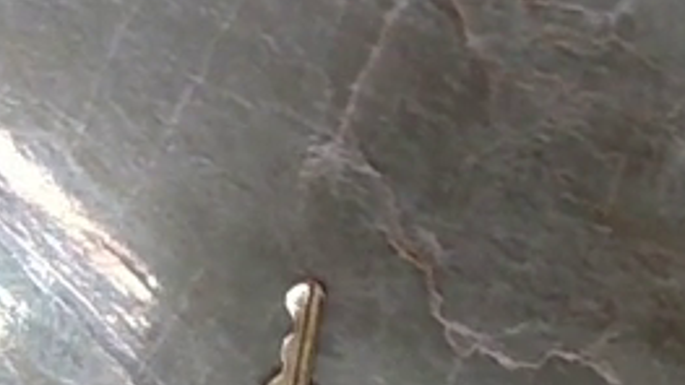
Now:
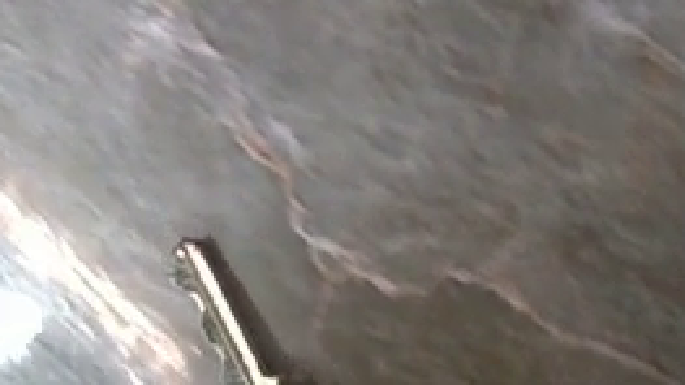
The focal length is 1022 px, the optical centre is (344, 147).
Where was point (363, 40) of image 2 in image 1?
[497, 168]
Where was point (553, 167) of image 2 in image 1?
[646, 274]
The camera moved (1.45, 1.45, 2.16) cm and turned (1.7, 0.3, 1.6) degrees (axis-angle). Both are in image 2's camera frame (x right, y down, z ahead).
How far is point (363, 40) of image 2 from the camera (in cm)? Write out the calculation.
Match in image 1: (497, 168)
Lens distortion: small
With the camera's turn undone = (497, 168) rotated by (-1.7, -0.3, -1.6) degrees = (493, 194)
Shift in y = 194 - 40 = 154 px
Pixels from centre = 194 - 147 = 47 px
Depth = (focal length × move down - pixels from centre × move ahead) / shift = (1022 × 1.45 - 47 × 2.16) / 154 = (1481.9 - 101.52) / 154 = 1380.38 / 154 = 9.0 cm
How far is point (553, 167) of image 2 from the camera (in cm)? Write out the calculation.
Match in image 1: (646, 274)
Lens distortion: small
With the camera's turn undone = (646, 274) rotated by (-1.7, -0.3, -1.6) degrees = (645, 296)
Shift in y = 296 - 167 = 129 px
Pixels from centre = 296 - 147 = 149 px
Depth = (focal length × move down - pixels from centre × move ahead) / shift = (1022 × 1.45 - 149 × 2.16) / 129 = (1481.9 - 321.84) / 129 = 1160.06 / 129 = 9.0 cm
